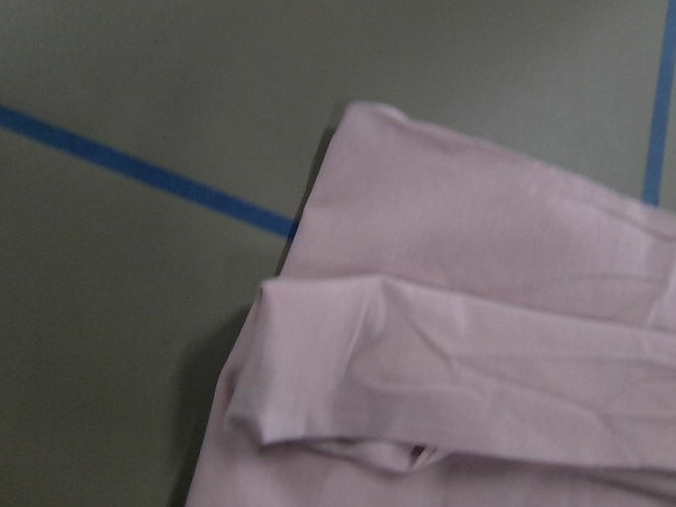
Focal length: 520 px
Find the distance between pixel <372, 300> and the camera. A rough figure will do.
0.22 meters
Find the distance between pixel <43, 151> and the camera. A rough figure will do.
0.23 meters
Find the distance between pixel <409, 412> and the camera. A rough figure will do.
0.22 meters
